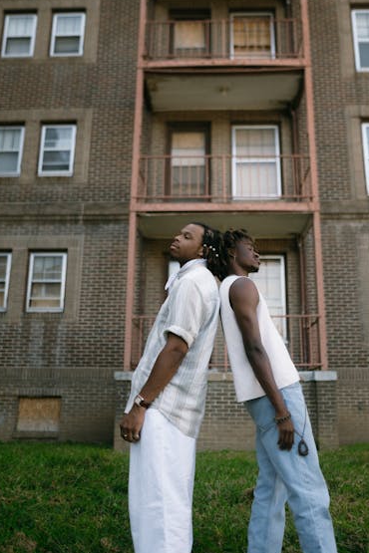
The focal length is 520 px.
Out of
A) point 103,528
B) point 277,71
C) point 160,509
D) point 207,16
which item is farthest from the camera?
point 207,16

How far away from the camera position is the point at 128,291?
9489 millimetres

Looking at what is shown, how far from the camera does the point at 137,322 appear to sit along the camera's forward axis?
34.3ft

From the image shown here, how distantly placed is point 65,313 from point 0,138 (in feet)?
14.8

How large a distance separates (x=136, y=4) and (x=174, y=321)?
12.0 metres

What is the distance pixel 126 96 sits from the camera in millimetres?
11931

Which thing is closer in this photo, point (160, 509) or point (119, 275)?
point (160, 509)

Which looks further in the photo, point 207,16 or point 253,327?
point 207,16

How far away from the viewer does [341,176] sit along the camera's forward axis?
11116 mm

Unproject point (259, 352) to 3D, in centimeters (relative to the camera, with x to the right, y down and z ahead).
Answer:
(40, 40, 271)

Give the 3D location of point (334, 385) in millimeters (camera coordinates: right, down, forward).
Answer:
(2587, 1869, 8815)

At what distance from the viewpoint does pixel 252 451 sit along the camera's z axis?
8.52 meters

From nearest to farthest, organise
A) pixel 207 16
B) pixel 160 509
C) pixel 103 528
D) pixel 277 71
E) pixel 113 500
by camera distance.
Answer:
pixel 160 509
pixel 103 528
pixel 113 500
pixel 277 71
pixel 207 16

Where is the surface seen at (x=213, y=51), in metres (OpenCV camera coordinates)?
(0.71, -5.44, 12.28)

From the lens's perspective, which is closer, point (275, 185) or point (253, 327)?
point (253, 327)

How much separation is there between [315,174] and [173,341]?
8086 millimetres

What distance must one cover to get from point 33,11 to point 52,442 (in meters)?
10.3

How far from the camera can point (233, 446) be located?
29.0 feet

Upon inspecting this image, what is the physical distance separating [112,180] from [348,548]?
929cm

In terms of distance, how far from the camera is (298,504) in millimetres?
2545

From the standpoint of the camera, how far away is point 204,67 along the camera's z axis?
1070 centimetres

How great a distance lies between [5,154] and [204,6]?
20.2 feet

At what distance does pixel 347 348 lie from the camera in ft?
33.9
